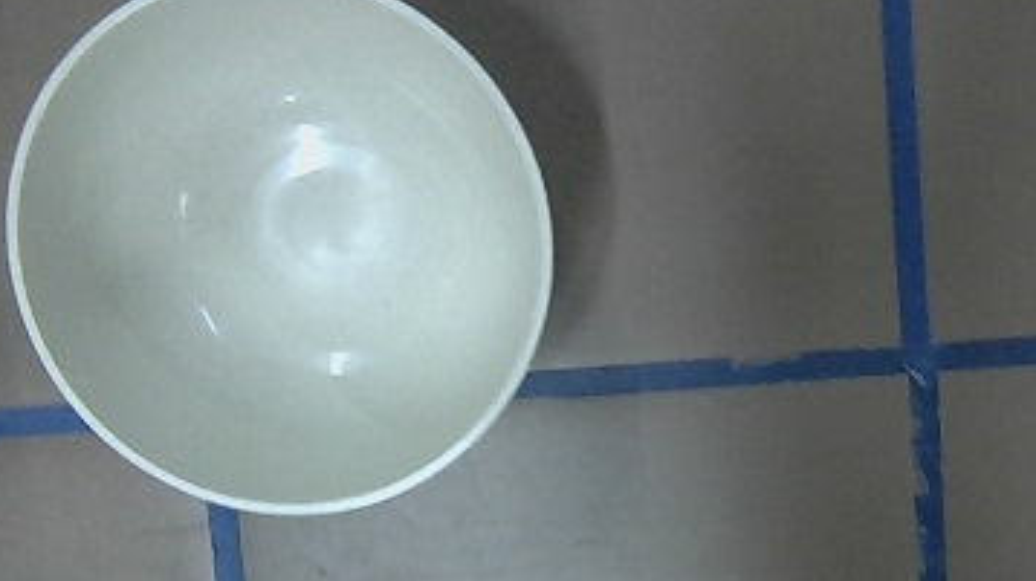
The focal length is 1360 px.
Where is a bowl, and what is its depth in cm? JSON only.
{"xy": [279, 229], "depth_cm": 44.9}
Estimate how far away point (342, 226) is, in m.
0.45
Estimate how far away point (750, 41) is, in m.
0.44
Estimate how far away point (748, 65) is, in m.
0.44
